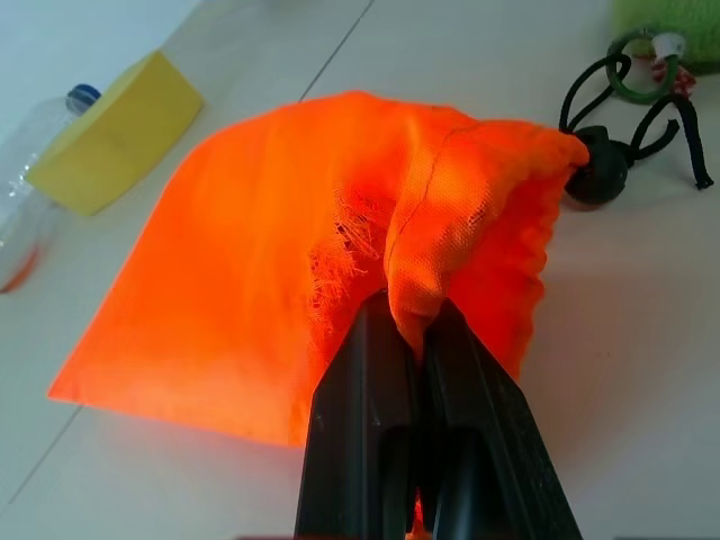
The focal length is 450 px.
closer to camera (point (550, 231) vs point (698, 44)):
point (550, 231)
estimated 3D distance, point (341, 45) to point (550, 231) (metres):
0.24
point (393, 271) to point (18, 205) straight line (metres):
0.44
farther one between point (393, 271) and point (341, 45):
point (341, 45)
measured depth of point (428, 507) (metres):
0.07
measured depth of point (18, 205) (metres):
0.39
distance camera to point (440, 366) (metres):
0.07
